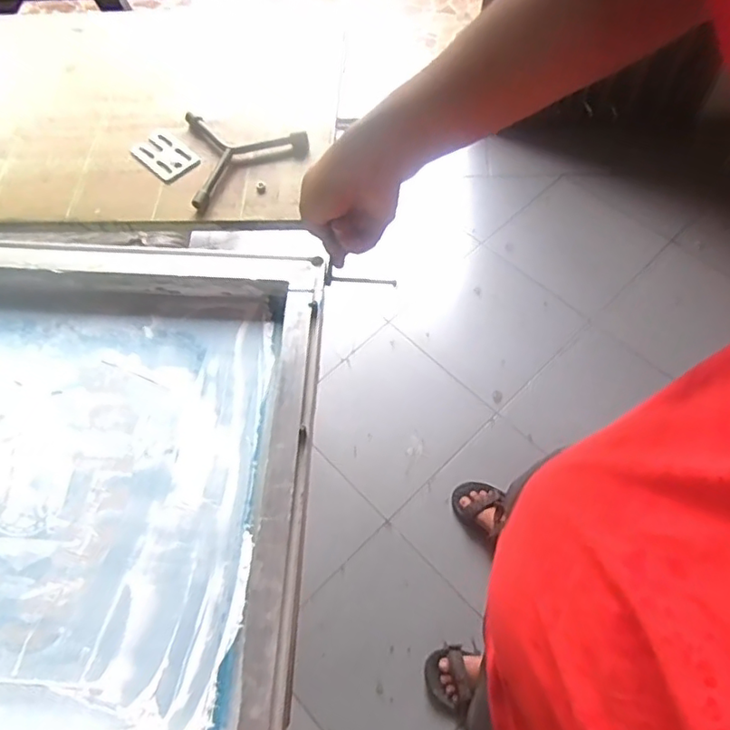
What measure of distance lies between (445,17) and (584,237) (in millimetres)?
1384

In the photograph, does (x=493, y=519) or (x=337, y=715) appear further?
(x=493, y=519)

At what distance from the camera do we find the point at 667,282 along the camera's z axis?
1.616 meters

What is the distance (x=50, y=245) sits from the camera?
593 millimetres

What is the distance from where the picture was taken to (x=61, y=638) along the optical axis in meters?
0.445

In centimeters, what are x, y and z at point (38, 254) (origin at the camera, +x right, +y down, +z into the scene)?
(-32.9, -11.2, 58.3)

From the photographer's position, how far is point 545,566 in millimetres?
329

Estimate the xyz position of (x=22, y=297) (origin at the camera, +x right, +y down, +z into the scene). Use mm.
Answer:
(-344, -68, 582)

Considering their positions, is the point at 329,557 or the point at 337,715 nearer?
the point at 337,715

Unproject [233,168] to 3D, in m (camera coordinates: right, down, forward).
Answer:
(-0.155, -0.231, 0.681)

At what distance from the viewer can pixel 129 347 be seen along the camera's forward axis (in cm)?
56.5

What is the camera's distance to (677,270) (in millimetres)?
1616

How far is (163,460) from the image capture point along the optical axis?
0.511 m

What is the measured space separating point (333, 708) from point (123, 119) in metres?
1.122

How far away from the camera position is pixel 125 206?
665 millimetres

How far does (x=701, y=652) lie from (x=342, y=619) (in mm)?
1148

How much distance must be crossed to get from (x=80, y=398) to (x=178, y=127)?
378 millimetres

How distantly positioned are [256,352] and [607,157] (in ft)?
5.456

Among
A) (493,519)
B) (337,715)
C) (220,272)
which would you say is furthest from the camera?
(493,519)

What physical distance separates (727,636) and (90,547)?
44.9 cm

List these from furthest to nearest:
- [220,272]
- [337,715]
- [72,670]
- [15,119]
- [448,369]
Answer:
[448,369]
[337,715]
[15,119]
[220,272]
[72,670]

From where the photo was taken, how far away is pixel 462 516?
137.7 centimetres

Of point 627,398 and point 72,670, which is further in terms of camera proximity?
point 627,398
